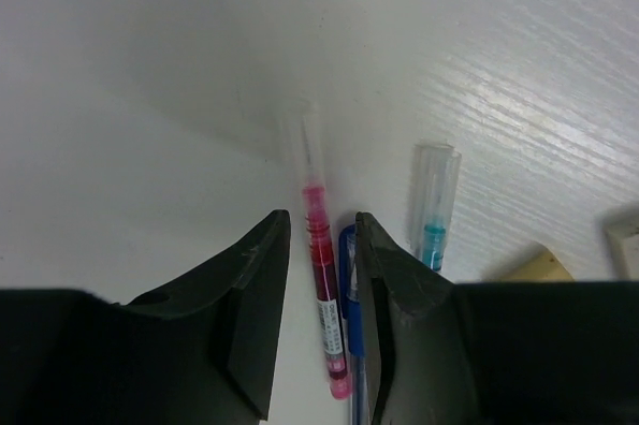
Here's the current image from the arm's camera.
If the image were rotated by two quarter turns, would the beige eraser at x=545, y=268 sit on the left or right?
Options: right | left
left
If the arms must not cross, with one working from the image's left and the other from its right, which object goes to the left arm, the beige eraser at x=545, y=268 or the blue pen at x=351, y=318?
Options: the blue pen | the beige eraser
the blue pen
